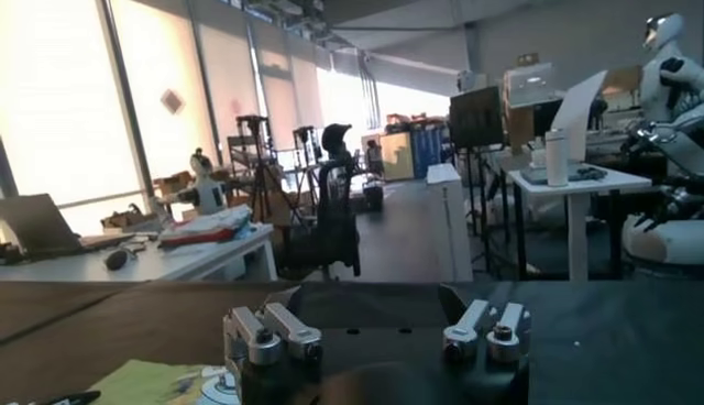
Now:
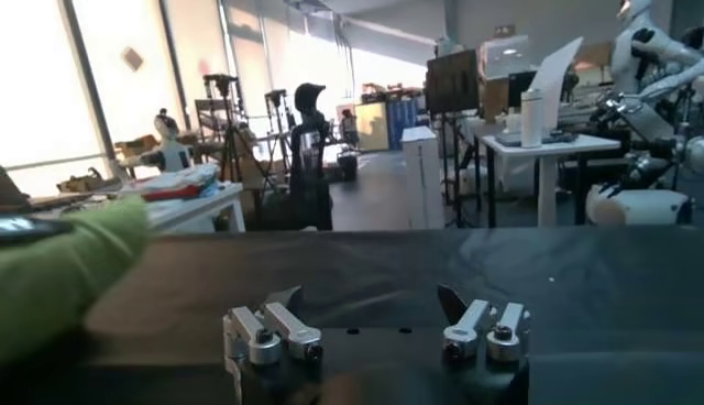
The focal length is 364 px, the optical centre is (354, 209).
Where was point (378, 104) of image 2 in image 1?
[403, 133]
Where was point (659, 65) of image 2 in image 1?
[692, 92]
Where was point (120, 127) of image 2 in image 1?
[158, 164]
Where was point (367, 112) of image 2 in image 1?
[392, 142]
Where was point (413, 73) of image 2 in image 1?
[436, 103]
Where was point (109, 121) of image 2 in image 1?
[149, 160]
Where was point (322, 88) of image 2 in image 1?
[349, 127]
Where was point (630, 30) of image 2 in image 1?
[658, 60]
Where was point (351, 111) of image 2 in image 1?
[376, 142]
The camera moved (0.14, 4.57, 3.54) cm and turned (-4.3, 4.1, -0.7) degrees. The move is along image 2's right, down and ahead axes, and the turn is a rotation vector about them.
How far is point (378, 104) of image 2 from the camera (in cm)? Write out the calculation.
Same point in image 1: (403, 133)
Lens distortion: small
Without the rotation = (403, 133) rotated by (4.3, -4.1, 0.7) degrees = (378, 105)
Parallax in y = 105 - 104 = 1 px, too small to triangulate
Estimated depth ≈ 674.1 cm
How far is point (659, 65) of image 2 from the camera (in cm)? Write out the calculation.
Same point in image 1: (692, 92)
Lens distortion: small
Without the rotation = (692, 92) rotated by (4.3, -4.1, 0.7) degrees = (656, 73)
Parallax in y = 73 - 65 = 8 px, too small to triangulate
Estimated depth ≈ 221.2 cm
